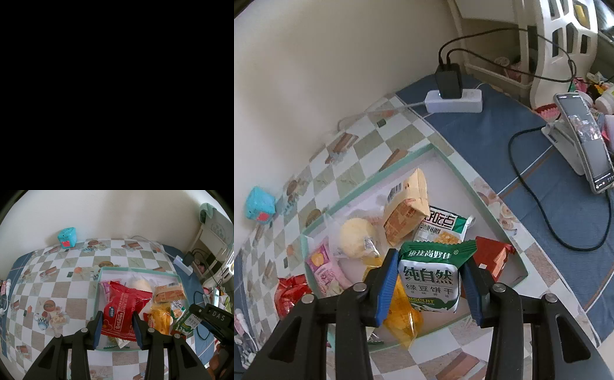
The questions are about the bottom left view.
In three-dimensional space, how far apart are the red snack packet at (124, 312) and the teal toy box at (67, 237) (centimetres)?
Approximately 40 centimetres.
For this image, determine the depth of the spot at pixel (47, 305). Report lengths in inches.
Looks like 9 inches.
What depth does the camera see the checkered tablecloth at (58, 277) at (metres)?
I'd say 0.27 metres.
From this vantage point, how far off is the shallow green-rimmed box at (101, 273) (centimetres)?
The camera is 26 centimetres from the shallow green-rimmed box at (101, 273).
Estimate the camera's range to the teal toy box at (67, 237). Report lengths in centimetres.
Somewhere near 30 centimetres.
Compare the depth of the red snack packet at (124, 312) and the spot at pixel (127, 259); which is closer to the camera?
The red snack packet at (124, 312), I think.
